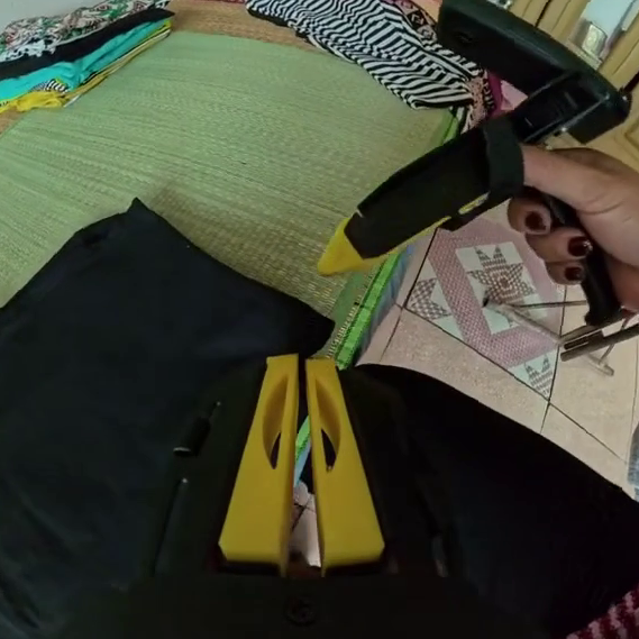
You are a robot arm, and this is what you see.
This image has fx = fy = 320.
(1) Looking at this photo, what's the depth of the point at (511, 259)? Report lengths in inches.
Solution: about 44.8 inches
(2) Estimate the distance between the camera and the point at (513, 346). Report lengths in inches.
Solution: about 41.7 inches
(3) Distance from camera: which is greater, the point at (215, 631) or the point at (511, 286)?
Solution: the point at (511, 286)
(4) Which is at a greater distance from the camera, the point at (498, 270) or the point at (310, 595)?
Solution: the point at (498, 270)
